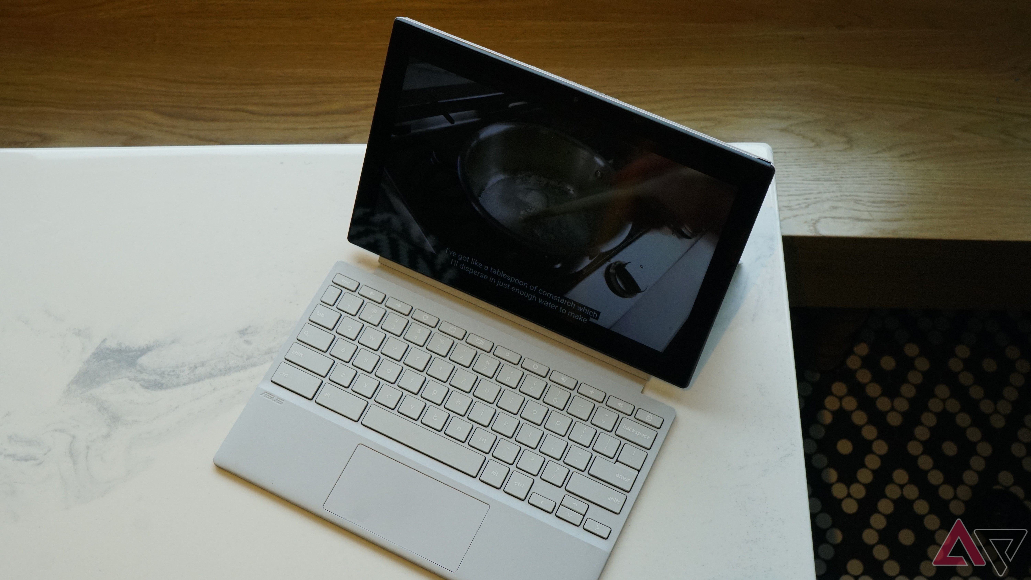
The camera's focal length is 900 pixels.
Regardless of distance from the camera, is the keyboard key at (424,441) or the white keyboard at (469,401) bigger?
the white keyboard
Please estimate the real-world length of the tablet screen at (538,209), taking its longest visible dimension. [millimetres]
244 millimetres
